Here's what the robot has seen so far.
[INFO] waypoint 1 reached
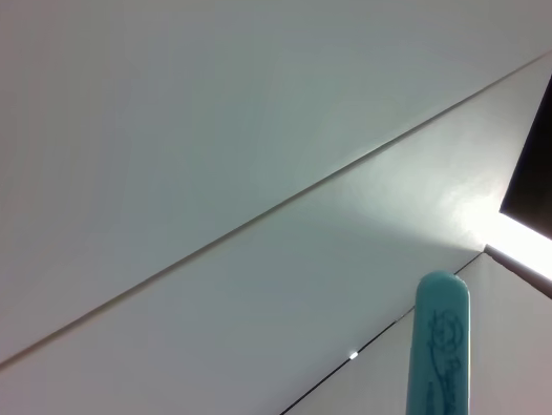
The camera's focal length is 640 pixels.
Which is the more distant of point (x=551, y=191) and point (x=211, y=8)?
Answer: point (x=551, y=191)
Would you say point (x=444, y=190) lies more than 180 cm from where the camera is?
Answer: No.
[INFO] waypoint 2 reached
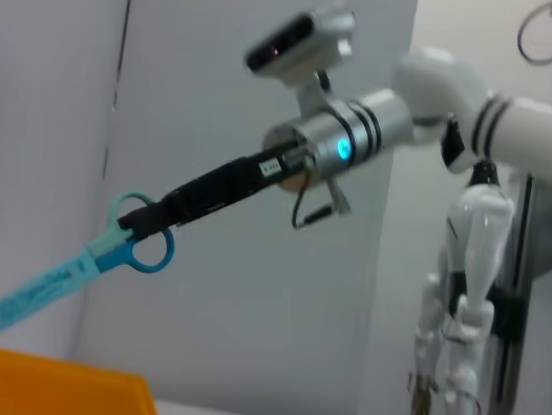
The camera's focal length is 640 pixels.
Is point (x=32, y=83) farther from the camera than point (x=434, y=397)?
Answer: No.
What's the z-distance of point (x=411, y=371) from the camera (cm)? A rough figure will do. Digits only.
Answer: 250
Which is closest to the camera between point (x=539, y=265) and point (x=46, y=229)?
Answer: point (x=46, y=229)
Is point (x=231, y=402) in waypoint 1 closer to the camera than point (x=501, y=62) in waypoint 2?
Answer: Yes.
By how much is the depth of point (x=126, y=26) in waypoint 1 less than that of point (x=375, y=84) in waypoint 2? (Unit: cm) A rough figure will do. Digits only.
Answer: 47
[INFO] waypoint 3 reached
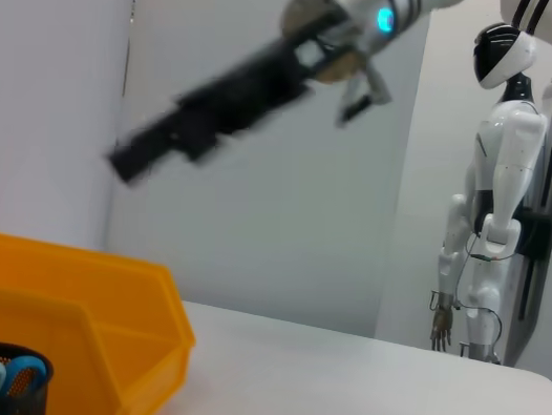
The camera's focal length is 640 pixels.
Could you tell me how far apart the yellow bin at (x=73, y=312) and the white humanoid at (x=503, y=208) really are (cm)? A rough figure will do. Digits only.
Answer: 161
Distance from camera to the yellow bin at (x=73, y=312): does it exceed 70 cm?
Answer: No.
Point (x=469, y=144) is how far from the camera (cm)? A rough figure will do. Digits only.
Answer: 249
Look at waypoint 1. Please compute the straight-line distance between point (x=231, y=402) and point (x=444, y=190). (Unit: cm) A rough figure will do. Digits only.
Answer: 40
